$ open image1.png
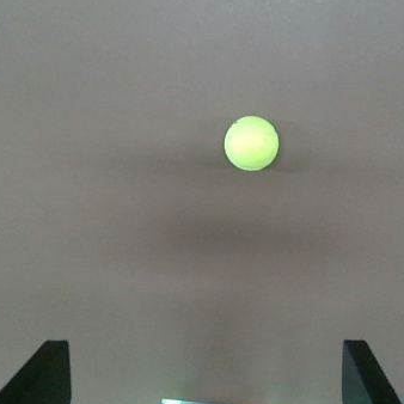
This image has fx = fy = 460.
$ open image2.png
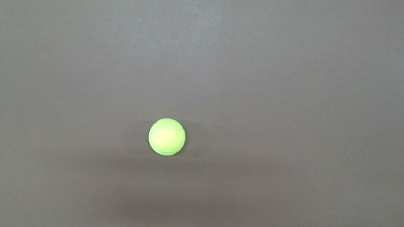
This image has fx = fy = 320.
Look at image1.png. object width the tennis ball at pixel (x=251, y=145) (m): 0.07
